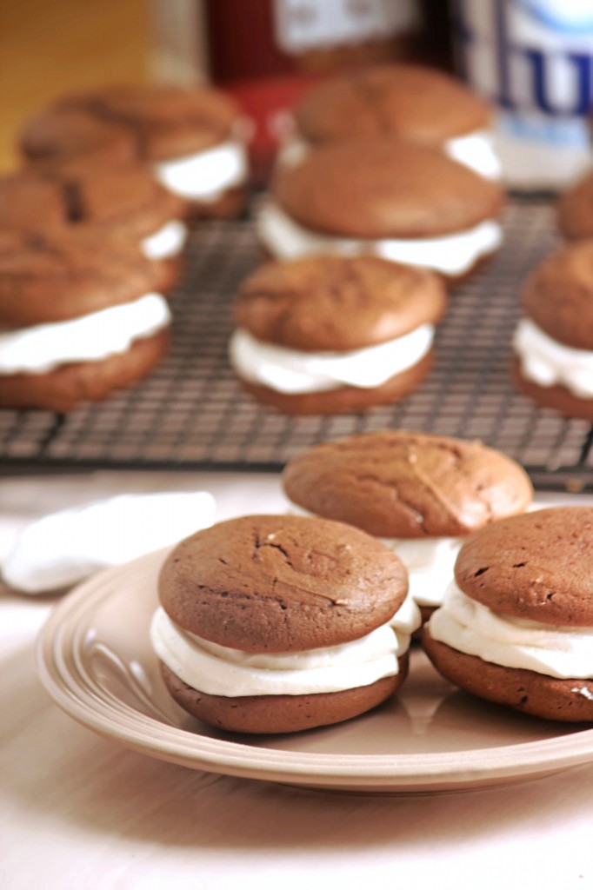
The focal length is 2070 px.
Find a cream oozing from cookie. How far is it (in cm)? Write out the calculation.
Pixel: (284, 667)
Opposite edges: (167, 664), (407, 647)
Apparent size = √((407 − 167)² + (664 − 647)²) = 241 px
True size ≈ 6.6 cm
Depth = focal length × true size / apparent size = 2070 × 6.6 / 241 = 56.7 cm
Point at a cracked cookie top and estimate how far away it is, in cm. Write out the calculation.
Pixel: (407, 483)
Opposite edges: (283, 478), (531, 490)
Apparent size = √((531 − 283)² + (490 − 478)²) = 248 px
True size ≈ 7.5 cm
Depth = focal length × true size / apparent size = 2070 × 7.5 / 248 = 62.6 cm
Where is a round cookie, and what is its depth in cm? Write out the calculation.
Pixel: (282, 625)
Opposite edges: (153, 627), (415, 617)
Apparent size = √((415 − 153)² + (627 − 617)²) = 262 px
True size ≈ 7.1 cm
Depth = focal length × true size / apparent size = 2070 × 7.1 / 262 = 56.1 cm
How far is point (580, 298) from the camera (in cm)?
84.2
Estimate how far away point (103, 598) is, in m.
0.63
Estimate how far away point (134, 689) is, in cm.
58.7
